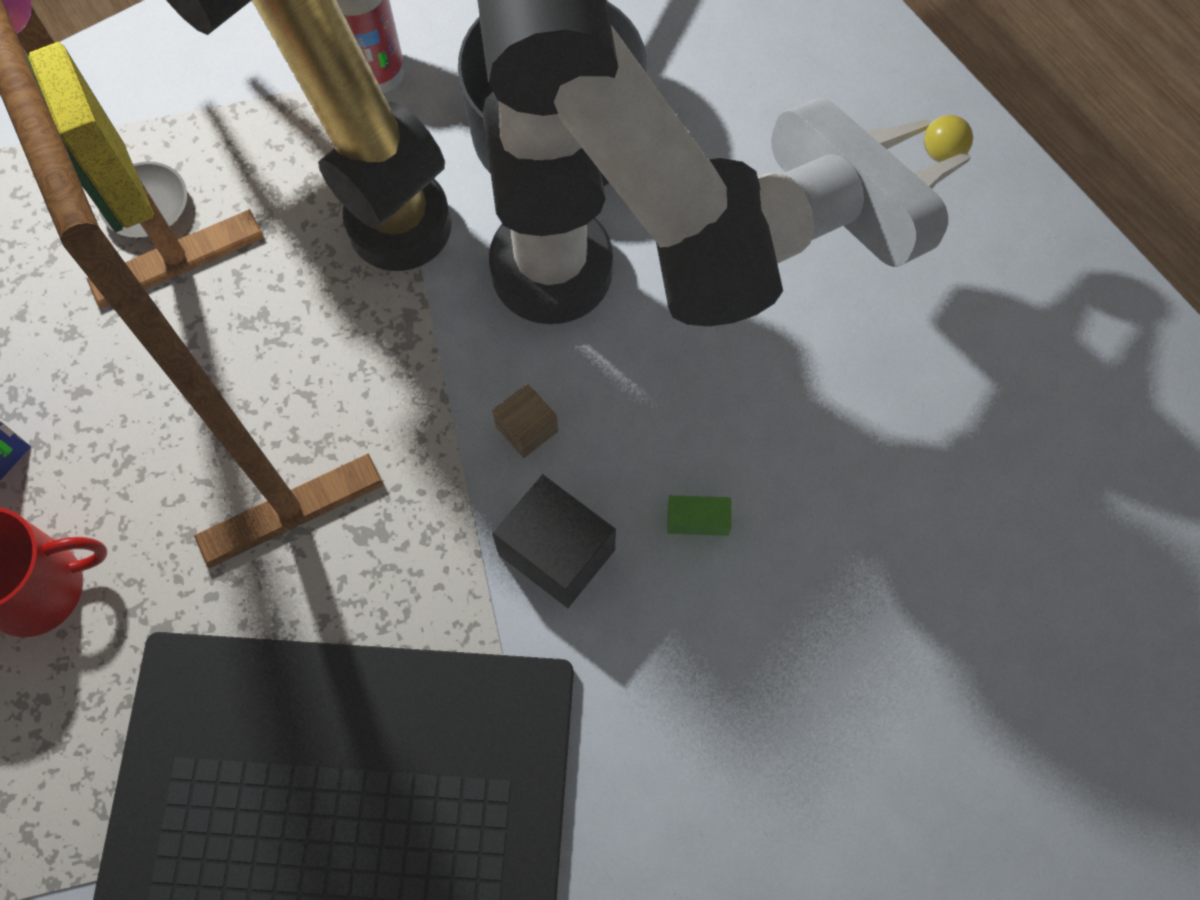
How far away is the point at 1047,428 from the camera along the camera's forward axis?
1.066m

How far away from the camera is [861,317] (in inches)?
43.51

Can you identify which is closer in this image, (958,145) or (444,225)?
(958,145)

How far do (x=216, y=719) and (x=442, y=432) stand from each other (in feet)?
0.983

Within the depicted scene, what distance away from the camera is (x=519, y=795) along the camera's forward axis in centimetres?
94.2

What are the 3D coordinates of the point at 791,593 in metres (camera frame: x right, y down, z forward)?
(0.159, 0.119, 1.013)

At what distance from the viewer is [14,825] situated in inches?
37.23

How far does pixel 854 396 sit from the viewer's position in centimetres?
107.7

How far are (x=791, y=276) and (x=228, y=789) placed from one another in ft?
2.140

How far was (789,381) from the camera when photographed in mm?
1082

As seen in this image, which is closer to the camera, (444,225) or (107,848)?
(107,848)

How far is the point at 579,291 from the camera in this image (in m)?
1.076

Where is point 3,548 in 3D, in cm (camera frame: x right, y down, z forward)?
(-49.6, 8.2, 101.3)

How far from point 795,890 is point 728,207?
51.6 centimetres

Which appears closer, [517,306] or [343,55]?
[343,55]

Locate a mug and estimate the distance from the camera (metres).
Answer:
[44, 578], 0.947 metres

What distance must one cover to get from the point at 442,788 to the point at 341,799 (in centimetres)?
7.8

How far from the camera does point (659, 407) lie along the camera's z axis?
3.522 feet

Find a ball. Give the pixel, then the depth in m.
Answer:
(948, 137), 0.995 m
